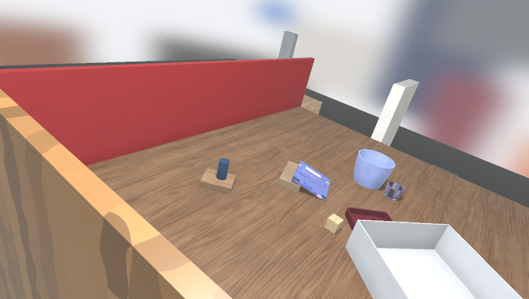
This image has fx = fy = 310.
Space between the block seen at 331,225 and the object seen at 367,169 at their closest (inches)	10.1 in
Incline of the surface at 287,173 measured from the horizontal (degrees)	0 deg
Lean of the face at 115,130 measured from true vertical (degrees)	0 deg
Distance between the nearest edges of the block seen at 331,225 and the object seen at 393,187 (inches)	11.0 in
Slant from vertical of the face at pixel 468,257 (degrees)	0 deg
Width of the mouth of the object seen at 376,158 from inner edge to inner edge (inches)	4.6 in
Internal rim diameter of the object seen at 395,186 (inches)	1.9 in
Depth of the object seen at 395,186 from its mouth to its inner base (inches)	1.5 in
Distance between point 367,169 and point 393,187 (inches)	4.7 in
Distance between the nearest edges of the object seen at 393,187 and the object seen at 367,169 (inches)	0.4 in
